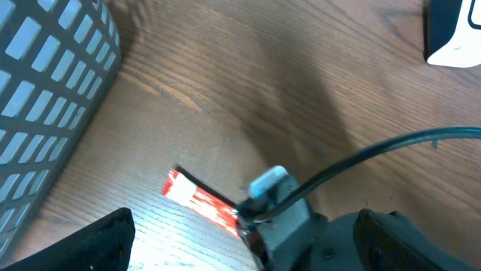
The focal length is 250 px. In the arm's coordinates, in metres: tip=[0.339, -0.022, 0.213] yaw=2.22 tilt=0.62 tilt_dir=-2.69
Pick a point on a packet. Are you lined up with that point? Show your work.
Packet: at (199, 199)
Where the gripper would land, going straight down: (215, 188)
Offset right in the image ≈ -0.020 m
Offset up in the image ≈ -0.015 m
Image right, in the arm's axes = (cos(yaw), sin(yaw)) = (cos(2.22), sin(2.22)) = (-0.605, 0.797)
Image up, in the arm's axes = (-sin(yaw), cos(yaw)) = (-0.797, -0.605)
Move = offset right × image right + offset up × image up = -0.020 × (-0.605, 0.797) + (-0.015) × (-0.797, -0.605) = (0.024, -0.007) m
New position = tip + move = (0.339, -0.022) + (0.024, -0.007) = (0.363, -0.029) m
Distance to move = √(0.024² + (-0.007)²) = 0.025 m
Lined up (within 0.02 m)? 0.025 ≥ 0.02, so no
